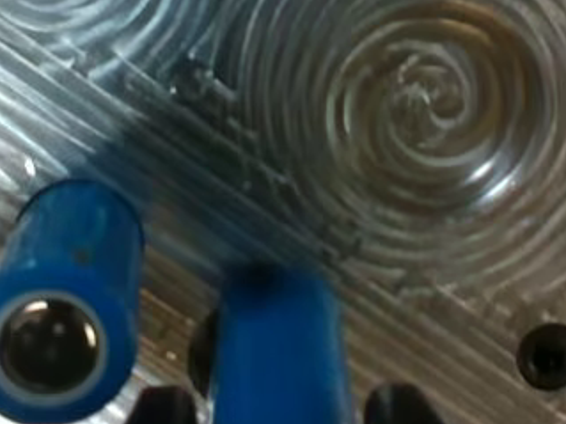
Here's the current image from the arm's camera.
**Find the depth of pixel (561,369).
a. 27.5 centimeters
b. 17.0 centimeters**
b

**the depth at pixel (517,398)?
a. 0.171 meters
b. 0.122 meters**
a

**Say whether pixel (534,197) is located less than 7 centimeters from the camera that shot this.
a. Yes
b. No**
b

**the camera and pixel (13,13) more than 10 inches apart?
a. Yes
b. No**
b

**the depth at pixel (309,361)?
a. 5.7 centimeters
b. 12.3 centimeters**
b

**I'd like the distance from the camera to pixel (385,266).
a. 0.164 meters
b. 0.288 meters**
a

